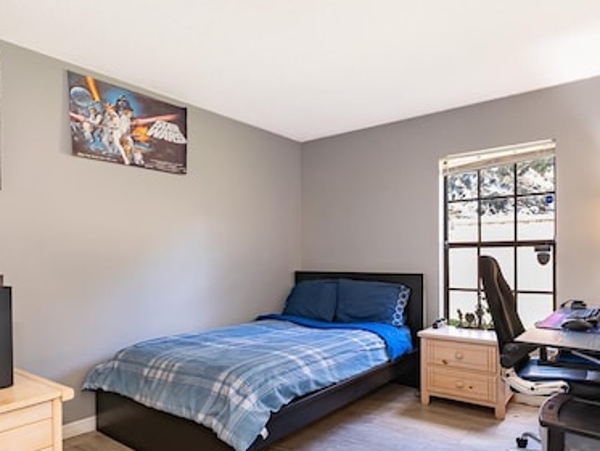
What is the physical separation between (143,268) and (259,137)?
186 centimetres

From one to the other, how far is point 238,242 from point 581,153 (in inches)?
126

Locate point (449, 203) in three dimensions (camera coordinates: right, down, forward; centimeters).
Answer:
(151, -21, 377)

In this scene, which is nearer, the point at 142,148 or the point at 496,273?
the point at 496,273

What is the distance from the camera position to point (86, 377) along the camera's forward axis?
9.95 feet

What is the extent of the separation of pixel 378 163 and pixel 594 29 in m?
2.17

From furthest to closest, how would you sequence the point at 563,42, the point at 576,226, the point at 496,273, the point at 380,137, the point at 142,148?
1. the point at 380,137
2. the point at 142,148
3. the point at 576,226
4. the point at 563,42
5. the point at 496,273

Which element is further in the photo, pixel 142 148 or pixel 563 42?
pixel 142 148

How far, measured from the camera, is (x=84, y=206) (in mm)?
3185

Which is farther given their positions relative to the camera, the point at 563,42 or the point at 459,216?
the point at 459,216

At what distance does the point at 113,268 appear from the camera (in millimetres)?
3275

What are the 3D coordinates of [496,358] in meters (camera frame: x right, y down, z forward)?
(1.51, 1.01, 2.77)

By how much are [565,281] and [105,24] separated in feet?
12.1

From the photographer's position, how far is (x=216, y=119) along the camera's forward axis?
13.3ft

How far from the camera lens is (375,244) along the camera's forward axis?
13.6 ft

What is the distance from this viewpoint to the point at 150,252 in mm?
3503

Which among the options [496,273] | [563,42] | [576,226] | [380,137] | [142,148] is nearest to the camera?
[496,273]

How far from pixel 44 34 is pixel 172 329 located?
229 centimetres

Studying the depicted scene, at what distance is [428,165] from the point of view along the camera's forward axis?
378 centimetres

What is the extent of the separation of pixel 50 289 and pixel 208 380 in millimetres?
1431

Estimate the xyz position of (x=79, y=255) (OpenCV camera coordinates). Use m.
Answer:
(-1.56, 0.23, 3.12)

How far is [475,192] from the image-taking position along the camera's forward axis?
11.8ft

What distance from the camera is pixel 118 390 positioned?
109 inches
